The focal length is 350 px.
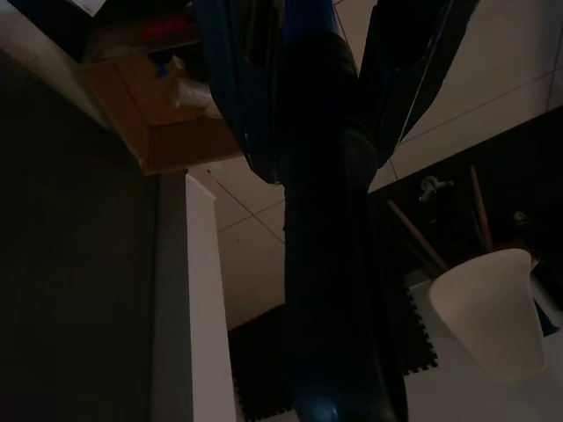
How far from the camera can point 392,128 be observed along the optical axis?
79 millimetres

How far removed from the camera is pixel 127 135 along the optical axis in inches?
36.08

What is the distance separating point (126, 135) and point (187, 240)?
1.036 feet

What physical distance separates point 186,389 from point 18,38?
0.907m

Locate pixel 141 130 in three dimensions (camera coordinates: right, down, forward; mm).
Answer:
(-401, -245, 985)

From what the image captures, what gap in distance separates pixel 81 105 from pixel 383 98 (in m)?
1.046

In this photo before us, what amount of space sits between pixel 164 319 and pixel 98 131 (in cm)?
52.1

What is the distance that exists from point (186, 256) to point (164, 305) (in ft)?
0.423

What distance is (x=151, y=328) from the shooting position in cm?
81.2

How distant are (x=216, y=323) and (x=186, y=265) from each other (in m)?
0.169

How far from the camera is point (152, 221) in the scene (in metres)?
0.930

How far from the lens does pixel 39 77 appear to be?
32.93 inches

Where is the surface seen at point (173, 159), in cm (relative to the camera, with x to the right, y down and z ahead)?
(-30.8, -16.3, 98.7)

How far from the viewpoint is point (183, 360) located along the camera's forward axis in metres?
0.778

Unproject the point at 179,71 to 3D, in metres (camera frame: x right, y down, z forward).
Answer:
(-0.268, -0.376, 0.898)

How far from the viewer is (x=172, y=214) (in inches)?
38.05

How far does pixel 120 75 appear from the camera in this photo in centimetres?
90.0

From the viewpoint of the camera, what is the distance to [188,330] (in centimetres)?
80.5
